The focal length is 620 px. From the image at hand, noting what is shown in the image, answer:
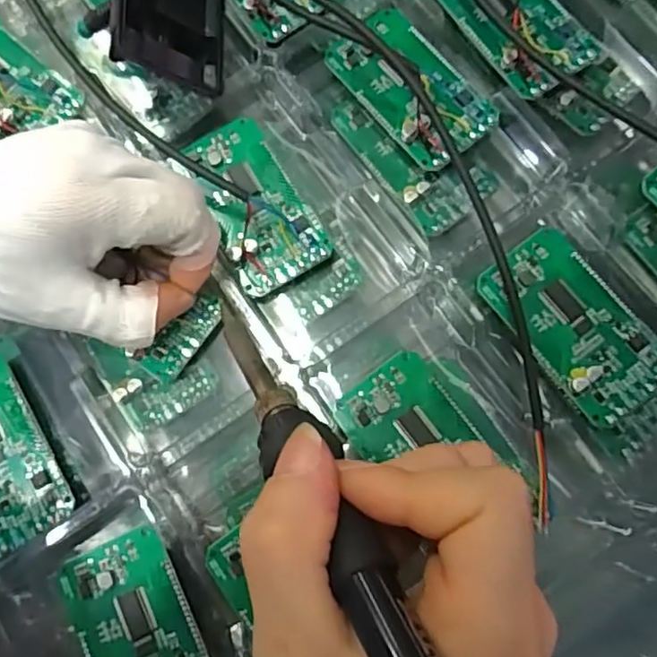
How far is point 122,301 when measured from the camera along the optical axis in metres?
0.22

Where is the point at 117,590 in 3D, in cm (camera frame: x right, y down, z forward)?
(-7.7, 9.6, 22.6)

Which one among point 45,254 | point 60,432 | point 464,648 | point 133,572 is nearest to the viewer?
point 464,648

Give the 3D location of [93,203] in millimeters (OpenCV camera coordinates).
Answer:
(-74, -39, 194)

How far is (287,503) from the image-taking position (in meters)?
0.14

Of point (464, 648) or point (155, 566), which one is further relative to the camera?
point (155, 566)

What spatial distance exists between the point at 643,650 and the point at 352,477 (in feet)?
0.54

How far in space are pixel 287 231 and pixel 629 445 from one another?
0.16 meters

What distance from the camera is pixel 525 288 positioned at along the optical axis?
9.73 inches

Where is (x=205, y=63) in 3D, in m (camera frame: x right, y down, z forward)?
(-0.052, -0.112, 0.261)

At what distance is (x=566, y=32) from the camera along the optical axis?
27.1cm

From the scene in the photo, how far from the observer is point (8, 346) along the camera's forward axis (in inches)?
10.32

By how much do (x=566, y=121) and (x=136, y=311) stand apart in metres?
0.20

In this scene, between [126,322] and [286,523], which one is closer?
[286,523]

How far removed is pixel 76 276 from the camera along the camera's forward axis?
0.691 ft

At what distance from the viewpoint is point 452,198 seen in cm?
27.1

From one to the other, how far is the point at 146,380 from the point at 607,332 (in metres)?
0.18

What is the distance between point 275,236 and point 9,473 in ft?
0.46

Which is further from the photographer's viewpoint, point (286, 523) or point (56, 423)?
point (56, 423)

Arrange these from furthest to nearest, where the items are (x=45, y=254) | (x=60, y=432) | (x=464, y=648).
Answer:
(x=60, y=432) > (x=45, y=254) > (x=464, y=648)

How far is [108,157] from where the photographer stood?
0.20 m

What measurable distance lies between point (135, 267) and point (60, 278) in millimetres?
36

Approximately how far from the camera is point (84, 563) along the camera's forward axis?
0.23 metres
